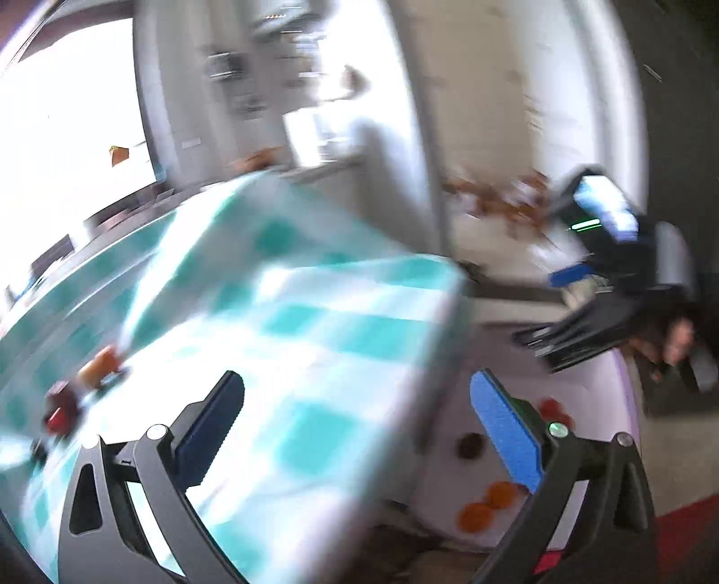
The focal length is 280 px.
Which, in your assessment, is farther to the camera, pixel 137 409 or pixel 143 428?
pixel 137 409

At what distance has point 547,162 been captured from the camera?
150.2cm

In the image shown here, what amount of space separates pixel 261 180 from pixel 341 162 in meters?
0.803

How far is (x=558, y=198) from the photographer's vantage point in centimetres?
12.1

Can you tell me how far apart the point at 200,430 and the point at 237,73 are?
1.498 metres

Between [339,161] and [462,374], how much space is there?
101.0cm

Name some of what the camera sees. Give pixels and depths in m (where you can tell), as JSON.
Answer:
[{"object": "orange fruit", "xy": [101, 364]}, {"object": "teal checked cloth", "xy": [315, 315], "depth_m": 0.297}, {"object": "red mat", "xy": [688, 521]}, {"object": "box", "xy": [584, 391], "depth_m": 0.332}, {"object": "red fruit", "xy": [60, 413]}]

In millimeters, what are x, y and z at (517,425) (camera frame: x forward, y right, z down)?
(68, 49, 40)

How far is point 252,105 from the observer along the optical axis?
3.346ft

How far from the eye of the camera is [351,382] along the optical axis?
205 millimetres

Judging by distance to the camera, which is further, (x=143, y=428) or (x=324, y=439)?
(x=143, y=428)

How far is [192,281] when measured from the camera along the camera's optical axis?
0.354 m

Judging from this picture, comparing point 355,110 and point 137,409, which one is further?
point 355,110

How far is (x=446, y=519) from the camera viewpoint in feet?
0.823

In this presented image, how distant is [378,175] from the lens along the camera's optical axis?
121.6cm

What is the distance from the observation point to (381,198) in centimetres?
127.3

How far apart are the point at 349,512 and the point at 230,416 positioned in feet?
0.296

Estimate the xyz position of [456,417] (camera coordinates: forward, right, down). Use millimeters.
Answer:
(377, 153, 188)
